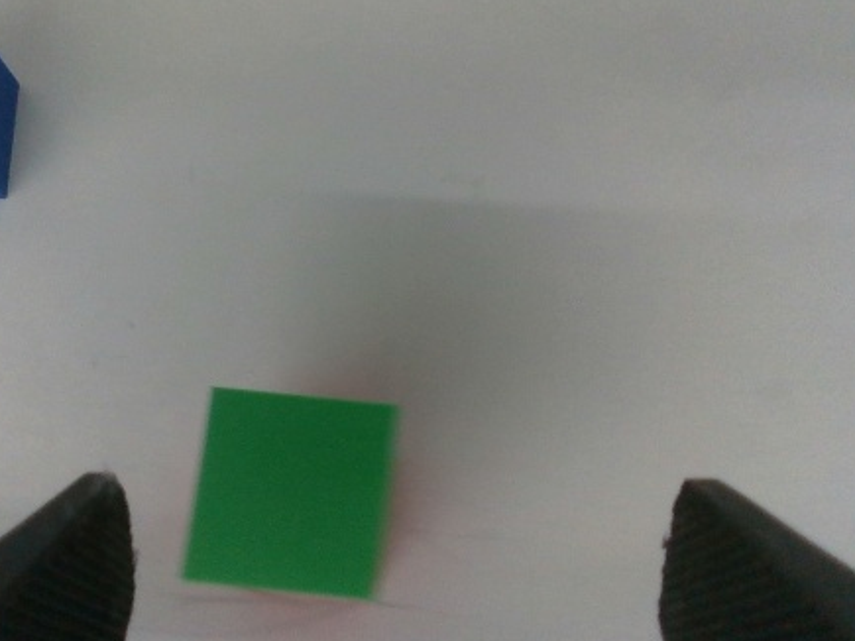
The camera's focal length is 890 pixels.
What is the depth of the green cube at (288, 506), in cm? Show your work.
True size ≈ 4.9 cm
Edge pixels: (280, 588), (300, 396)
Size in pixels = √((300 - 280)² + (588 - 396)²) = 193 px
Depth = focal length · true size / size in pixels = 890 · 4.9 / 193 = 22.6 cm
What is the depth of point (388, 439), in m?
0.23
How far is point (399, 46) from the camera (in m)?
0.37
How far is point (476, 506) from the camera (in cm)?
32.7
